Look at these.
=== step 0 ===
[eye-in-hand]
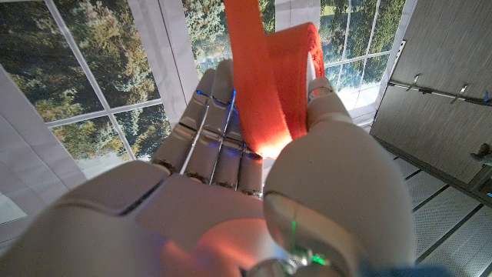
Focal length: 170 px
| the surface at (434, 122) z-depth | 1.4m |
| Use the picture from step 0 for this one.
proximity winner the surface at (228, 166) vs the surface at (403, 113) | The surface at (228, 166) |
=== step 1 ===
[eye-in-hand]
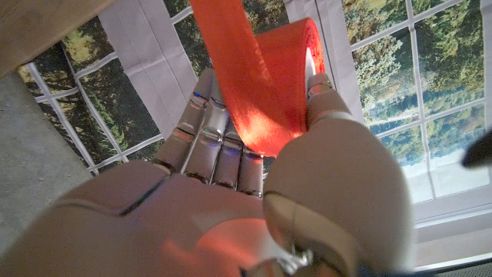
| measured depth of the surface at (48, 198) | 0.5m |
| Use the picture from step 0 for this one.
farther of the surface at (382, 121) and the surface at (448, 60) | The surface at (382, 121) |
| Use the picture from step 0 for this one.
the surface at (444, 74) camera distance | 1.3m |
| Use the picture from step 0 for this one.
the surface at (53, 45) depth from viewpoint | 0.3m |
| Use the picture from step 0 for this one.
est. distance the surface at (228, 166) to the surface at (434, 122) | 2.1m |
